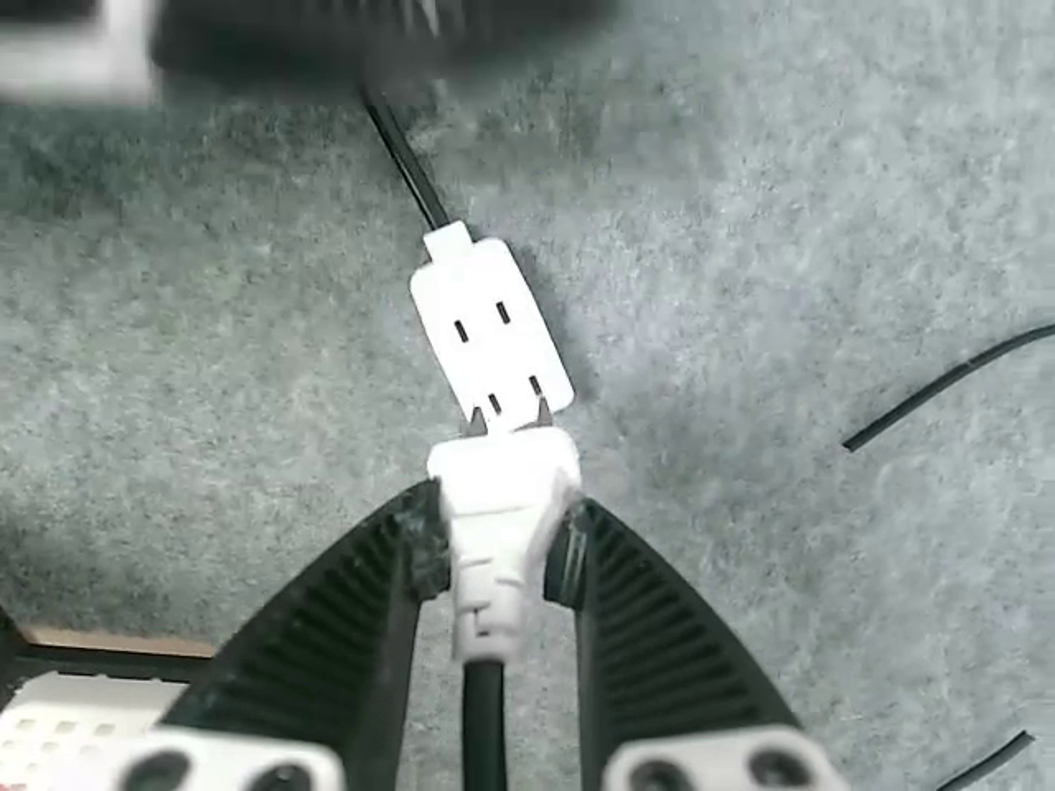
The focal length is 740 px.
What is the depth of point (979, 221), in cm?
21.2
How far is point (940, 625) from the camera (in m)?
0.25
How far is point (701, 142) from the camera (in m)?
0.20
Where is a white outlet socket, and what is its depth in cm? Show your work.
Position in the image: (490, 338)
Opposite edges: (432, 349), (536, 303)
Span in pixels = sqrt((536 - 432)^2 + (349 - 303)^2) = 114 px
Actual span ≈ 2.9 cm
Depth = focal length * actual span / span in pixels = 740 * 2.9 / 114 = 18.8 cm
